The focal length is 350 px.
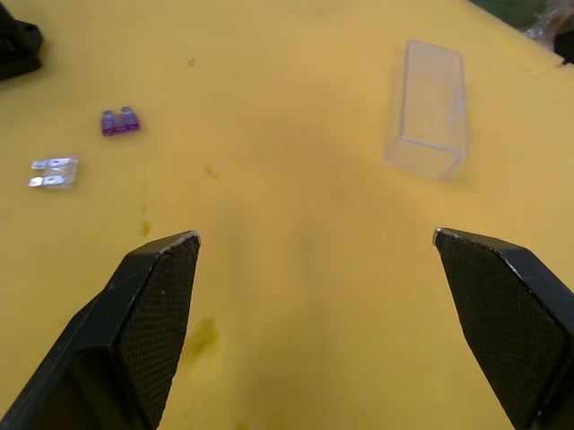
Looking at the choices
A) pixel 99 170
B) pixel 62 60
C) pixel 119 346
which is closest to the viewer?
pixel 119 346

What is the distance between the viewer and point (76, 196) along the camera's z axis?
15.4 cm

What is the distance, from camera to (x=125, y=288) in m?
0.066

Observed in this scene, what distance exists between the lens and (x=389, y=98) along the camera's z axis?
0.215 m

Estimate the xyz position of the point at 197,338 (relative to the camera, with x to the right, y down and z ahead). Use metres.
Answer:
(-0.033, 0.045, 0.125)

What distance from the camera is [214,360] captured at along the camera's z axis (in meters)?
0.121

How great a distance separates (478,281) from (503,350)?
0.052 feet

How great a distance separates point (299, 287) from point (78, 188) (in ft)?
0.356

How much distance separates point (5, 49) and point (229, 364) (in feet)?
0.635

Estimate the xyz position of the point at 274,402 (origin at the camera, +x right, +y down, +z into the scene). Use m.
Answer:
(-0.004, 0.062, 0.114)

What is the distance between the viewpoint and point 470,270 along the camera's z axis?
8.5 cm

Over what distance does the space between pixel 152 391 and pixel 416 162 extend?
0.166m

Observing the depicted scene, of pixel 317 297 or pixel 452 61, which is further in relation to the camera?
pixel 452 61

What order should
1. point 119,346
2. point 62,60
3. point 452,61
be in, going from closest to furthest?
1. point 119,346
2. point 62,60
3. point 452,61

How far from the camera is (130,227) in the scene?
0.489ft

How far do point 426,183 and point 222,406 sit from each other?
140 millimetres

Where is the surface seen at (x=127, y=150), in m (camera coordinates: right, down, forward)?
(-0.079, -0.031, 0.172)

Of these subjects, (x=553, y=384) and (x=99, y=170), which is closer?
(x=553, y=384)

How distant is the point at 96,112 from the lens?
18.3 centimetres

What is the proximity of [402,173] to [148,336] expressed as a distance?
15.3 cm

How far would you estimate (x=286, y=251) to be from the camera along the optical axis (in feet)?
0.495

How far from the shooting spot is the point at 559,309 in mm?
60

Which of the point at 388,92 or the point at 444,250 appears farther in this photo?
the point at 388,92
